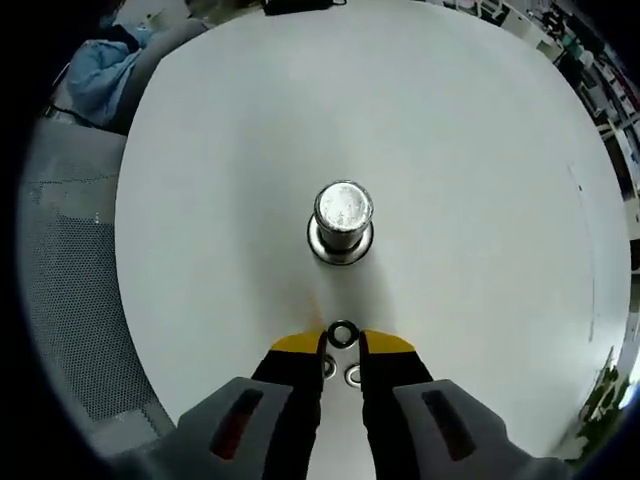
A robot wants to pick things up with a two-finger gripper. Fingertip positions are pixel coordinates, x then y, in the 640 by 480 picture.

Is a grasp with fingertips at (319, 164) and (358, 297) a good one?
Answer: Yes

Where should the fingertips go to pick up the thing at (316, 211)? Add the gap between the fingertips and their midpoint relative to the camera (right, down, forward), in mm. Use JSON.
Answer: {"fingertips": [[295, 221], [384, 231]], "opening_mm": 41, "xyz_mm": [2, -5, 94]}

